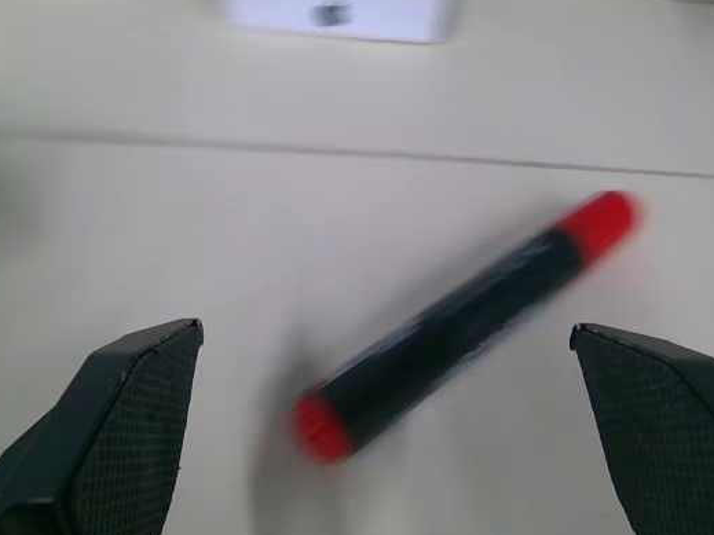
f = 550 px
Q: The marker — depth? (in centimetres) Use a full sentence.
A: The camera depth at the marker is 14.3 cm.
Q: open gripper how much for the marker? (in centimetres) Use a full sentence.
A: Measured across, the marker comes to 1.8 cm.
